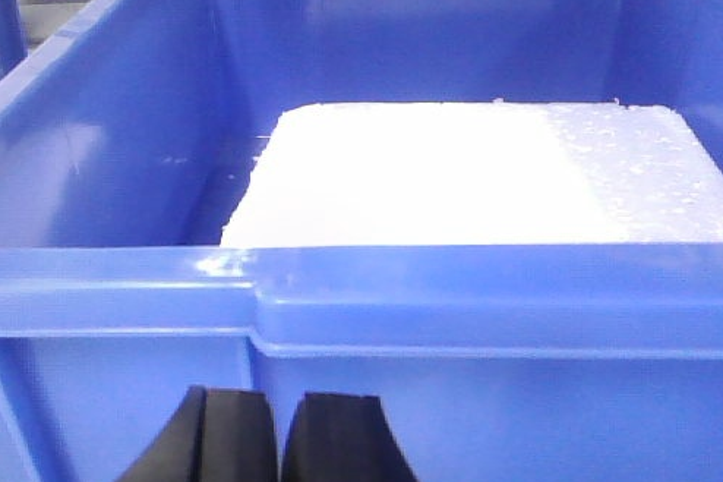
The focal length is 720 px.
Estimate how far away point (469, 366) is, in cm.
17.6
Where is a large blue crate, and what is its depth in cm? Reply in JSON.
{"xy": [249, 301], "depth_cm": 15.6}
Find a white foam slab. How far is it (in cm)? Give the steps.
Pixel: (483, 176)
Opposite edges: (250, 175), (718, 171)
Apparent span = √((718 - 250)² + (175 - 171)²) = 468 px
Physical span ≈ 24.2 cm
Depth = focal length · physical span / apparent span = 720 · 24.2 / 468 = 37.2 cm
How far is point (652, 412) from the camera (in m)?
0.182
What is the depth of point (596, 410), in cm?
18.4
